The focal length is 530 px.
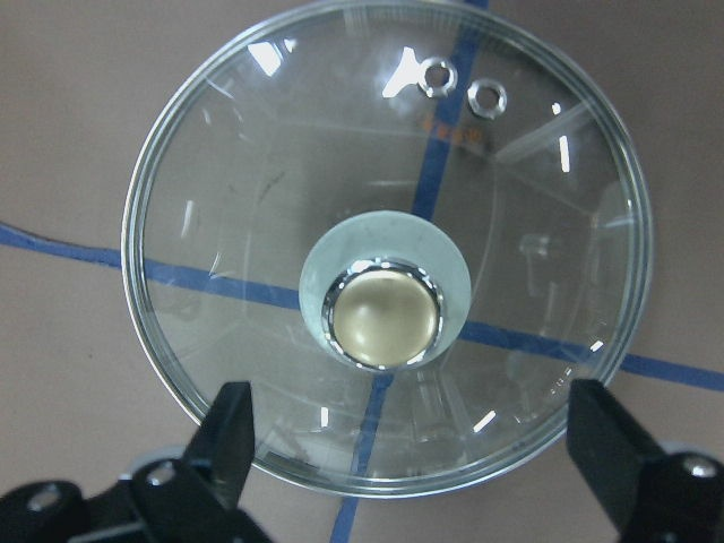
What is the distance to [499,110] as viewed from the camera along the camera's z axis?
0.229m

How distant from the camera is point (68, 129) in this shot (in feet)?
0.770

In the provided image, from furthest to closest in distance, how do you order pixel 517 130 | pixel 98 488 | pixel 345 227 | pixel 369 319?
pixel 98 488 → pixel 517 130 → pixel 345 227 → pixel 369 319

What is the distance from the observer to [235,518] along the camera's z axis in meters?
0.081

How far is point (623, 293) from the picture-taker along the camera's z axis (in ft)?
0.828

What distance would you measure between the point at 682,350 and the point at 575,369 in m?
0.053

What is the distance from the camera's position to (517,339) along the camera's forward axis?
0.854ft

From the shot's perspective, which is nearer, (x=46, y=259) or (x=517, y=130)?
(x=517, y=130)

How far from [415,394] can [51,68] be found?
8.83 inches

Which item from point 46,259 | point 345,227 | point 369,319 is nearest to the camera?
point 369,319

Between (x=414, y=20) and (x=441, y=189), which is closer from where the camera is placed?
(x=414, y=20)

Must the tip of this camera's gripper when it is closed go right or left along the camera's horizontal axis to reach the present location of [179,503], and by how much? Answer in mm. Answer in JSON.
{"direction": "left", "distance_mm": 45}

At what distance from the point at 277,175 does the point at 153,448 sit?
163 mm

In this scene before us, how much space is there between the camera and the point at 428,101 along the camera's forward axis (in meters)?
0.228

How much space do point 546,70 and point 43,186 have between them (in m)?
0.230

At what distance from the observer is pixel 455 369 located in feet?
0.872

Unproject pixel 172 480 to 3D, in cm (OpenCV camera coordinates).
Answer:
(-3.7, 3.9, 9.8)

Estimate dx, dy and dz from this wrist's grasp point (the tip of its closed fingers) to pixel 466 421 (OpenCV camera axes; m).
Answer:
(0.038, 0.040, 0.116)

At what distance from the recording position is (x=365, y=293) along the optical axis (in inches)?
7.25

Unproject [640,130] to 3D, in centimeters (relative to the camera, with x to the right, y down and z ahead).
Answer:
(11.8, -6.1, 23.1)

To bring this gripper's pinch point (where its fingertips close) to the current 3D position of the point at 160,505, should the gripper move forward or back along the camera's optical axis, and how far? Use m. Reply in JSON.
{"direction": "back", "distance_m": 0.068}

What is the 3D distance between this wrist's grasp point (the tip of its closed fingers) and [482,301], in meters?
0.107

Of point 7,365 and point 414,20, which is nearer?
point 414,20

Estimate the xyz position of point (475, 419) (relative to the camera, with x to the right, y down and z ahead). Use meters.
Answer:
(0.054, 0.078, 0.274)

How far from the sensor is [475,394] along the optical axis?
270 mm

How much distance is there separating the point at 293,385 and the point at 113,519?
0.574 feet

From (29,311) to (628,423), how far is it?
0.267m
